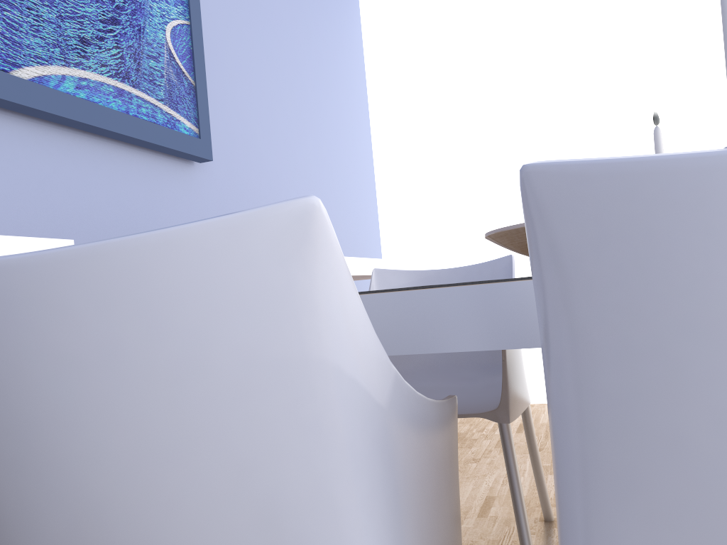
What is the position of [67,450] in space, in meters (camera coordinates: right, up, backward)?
(-0.22, -0.13, -0.47)

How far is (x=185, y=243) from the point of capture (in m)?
0.43

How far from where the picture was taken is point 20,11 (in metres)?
1.39

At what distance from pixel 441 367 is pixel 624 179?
5.18ft

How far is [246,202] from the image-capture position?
7.83 ft

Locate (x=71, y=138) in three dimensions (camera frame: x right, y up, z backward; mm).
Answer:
(-739, 338, -1592)

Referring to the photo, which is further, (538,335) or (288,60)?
(288,60)

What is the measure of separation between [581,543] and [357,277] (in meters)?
2.07

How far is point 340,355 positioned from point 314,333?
28 mm

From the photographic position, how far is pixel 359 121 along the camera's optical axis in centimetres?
373

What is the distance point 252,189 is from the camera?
96.1 inches

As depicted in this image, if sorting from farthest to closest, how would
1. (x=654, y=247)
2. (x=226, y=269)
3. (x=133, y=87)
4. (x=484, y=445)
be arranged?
(x=484, y=445) → (x=133, y=87) → (x=226, y=269) → (x=654, y=247)

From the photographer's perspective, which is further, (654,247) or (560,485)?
(560,485)

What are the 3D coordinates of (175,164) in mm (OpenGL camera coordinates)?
(-594, 340, -1993)

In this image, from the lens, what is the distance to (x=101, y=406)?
0.45 m

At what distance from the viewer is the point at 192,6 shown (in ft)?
6.69

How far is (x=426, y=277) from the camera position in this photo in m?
1.98

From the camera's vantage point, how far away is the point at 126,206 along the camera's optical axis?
5.77 feet

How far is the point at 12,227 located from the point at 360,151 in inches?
98.0

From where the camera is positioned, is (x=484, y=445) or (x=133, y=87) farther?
(x=484, y=445)

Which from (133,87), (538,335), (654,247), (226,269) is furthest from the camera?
(133,87)

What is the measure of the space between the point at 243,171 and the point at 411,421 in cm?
196

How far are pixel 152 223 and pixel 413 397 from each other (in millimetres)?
1457
